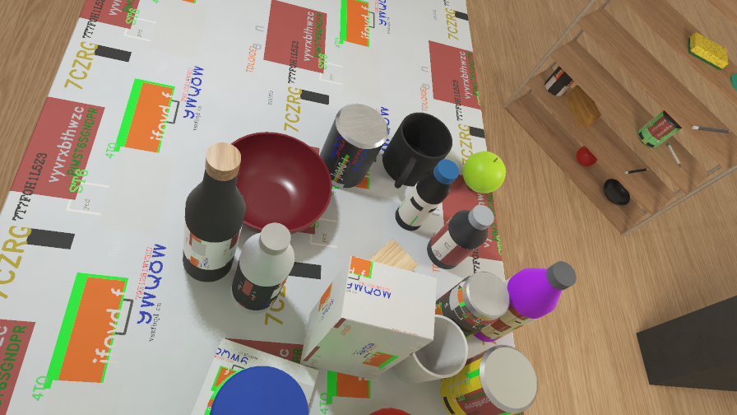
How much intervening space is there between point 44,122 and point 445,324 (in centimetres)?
56.6

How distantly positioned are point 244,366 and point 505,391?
29.2 centimetres

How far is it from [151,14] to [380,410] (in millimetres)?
670

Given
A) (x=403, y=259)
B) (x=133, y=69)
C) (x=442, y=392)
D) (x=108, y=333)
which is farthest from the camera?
(x=133, y=69)

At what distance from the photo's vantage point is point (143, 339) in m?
0.583

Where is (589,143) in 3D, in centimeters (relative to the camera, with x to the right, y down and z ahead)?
(74.2, -21.4, 175.4)

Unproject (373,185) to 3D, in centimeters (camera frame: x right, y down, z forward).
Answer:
(0.8, -3.3, 78.5)

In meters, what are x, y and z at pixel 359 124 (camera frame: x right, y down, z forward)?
(-0.012, -0.109, 0.688)

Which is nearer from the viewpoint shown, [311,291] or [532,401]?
[532,401]

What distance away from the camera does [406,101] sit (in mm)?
892

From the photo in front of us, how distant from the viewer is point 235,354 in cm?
59.7

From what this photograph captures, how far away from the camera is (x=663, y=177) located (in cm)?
202.8

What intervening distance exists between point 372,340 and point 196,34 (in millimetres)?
573

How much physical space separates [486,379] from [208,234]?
0.335 meters

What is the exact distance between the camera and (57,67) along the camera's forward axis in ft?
4.670

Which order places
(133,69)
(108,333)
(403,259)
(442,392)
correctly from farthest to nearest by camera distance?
(133,69) > (403,259) > (442,392) > (108,333)

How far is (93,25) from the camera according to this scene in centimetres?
76.4

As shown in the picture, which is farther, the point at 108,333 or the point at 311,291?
the point at 311,291

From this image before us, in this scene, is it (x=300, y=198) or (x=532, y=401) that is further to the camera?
(x=300, y=198)

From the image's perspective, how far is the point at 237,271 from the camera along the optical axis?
57.6 cm

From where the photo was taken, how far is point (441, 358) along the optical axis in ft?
2.110

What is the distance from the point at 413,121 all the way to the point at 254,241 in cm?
35.5

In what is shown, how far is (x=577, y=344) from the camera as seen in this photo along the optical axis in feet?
5.010
